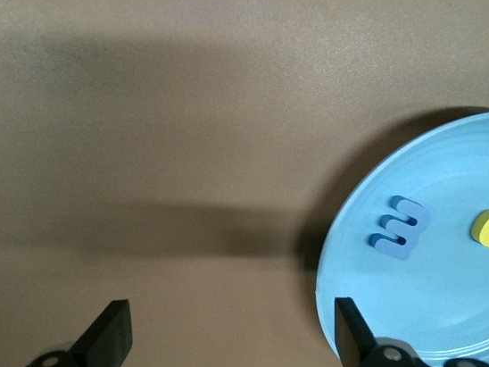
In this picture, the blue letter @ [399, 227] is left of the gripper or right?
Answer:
To center on the blue letter @ [399, 227], the arm must translate right.
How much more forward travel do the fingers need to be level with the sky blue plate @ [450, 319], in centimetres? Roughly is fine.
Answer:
Counting only the direction the gripper points, the sky blue plate @ [450, 319] is ahead of the jaw tips by 7 cm.
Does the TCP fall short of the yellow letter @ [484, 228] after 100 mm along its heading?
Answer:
no
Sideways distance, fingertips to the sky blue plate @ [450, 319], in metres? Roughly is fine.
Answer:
I need to move sideways to line up with the sky blue plate @ [450, 319], and the move is 0.15 m right.
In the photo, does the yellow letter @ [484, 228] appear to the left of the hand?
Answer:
no
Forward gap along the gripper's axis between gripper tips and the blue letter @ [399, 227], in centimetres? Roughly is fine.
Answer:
Counting only the direction the gripper points, the blue letter @ [399, 227] is ahead of the jaw tips by 5 cm.
